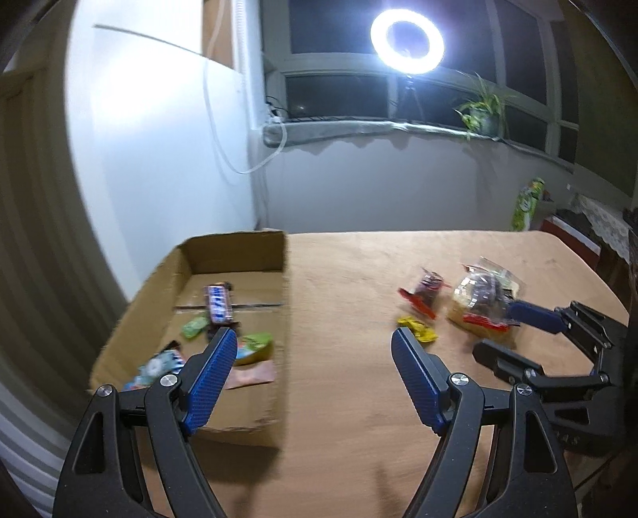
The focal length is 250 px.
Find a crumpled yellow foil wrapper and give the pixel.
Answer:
[417, 334]

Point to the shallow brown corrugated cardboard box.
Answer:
[263,414]

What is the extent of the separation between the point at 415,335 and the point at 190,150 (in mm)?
440

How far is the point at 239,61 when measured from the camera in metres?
0.545

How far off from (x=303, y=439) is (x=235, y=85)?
77.7 cm

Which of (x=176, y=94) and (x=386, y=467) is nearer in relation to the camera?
(x=386, y=467)

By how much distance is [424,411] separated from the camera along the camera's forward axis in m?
0.068

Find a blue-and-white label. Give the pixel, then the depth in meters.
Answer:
[218,305], 0.260 meters

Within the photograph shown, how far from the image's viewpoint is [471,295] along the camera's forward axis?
210 mm

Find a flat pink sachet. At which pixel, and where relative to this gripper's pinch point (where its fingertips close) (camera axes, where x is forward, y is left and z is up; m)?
(251, 375), offset (0.071, 0.056, -0.065)

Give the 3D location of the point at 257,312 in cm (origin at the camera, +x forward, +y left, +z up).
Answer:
(27.8, 6.6, -5.6)

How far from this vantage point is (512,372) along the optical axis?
9.7 centimetres

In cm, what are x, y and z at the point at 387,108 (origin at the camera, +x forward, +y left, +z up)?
(127.7, -46.4, 98.9)

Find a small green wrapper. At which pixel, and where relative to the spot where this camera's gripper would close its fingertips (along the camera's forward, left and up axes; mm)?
[192,327], offset (122, 140, -37)

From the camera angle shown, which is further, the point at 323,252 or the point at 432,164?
the point at 432,164

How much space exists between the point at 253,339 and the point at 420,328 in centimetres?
17.1

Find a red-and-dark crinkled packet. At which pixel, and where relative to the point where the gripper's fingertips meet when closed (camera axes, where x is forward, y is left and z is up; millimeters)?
(425, 293), offset (127, -126, 2)

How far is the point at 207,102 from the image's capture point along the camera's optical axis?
390 mm

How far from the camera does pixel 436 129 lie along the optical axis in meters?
0.673

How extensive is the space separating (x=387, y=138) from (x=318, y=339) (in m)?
0.714

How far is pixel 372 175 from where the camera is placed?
2.535ft

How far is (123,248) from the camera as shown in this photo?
8.05 inches

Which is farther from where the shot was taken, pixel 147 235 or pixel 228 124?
pixel 228 124
